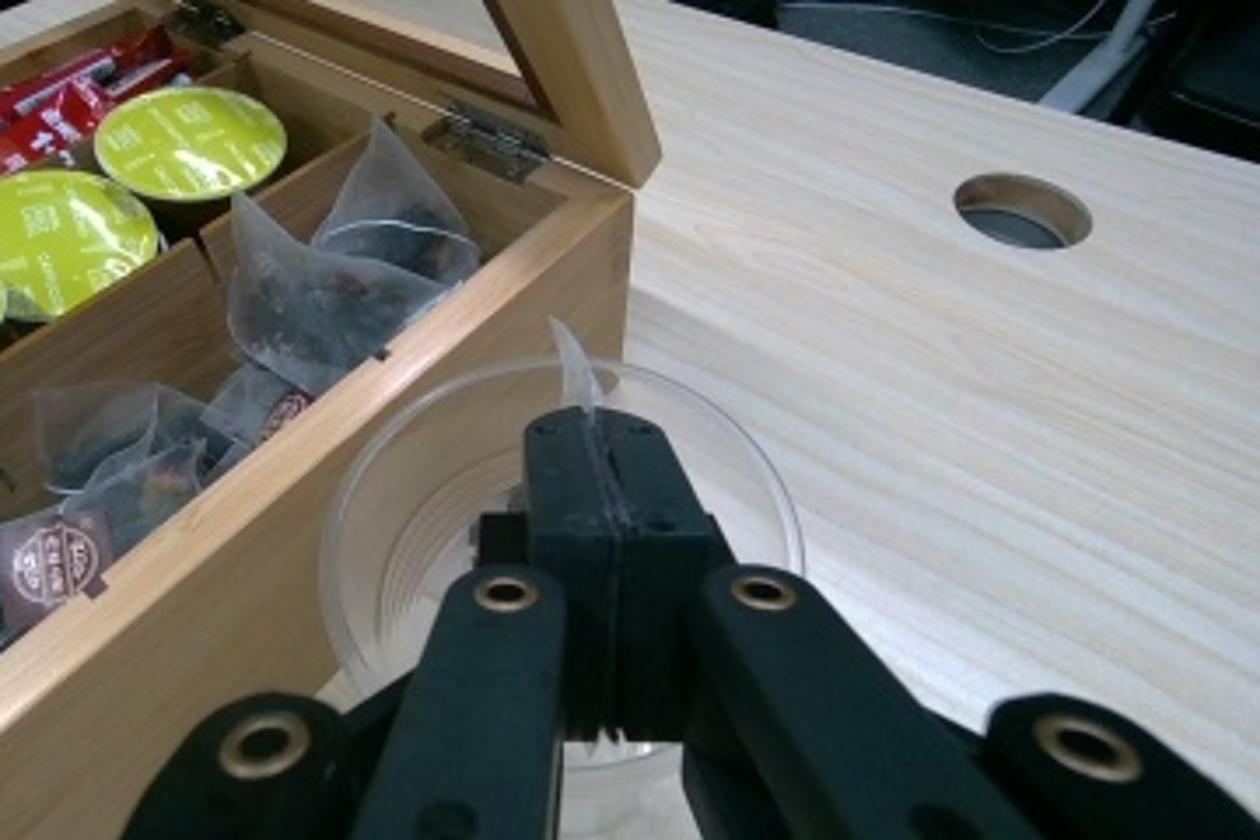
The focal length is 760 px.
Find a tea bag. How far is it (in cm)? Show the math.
Pixel: (393, 222)
Opposite edges: (348, 182), (477, 245)
Size in the image = √((477 - 348)² + (245 - 182)²) = 144 px
Physical size ≈ 3.9 cm
Distance from the camera = focal length × physical size / size in the image = 760 × 3.9 / 144 = 20.6 cm
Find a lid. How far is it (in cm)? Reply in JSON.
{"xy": [519, 61], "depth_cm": 16.8}
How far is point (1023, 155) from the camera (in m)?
0.327
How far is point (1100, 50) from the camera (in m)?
1.545
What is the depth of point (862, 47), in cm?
166.1
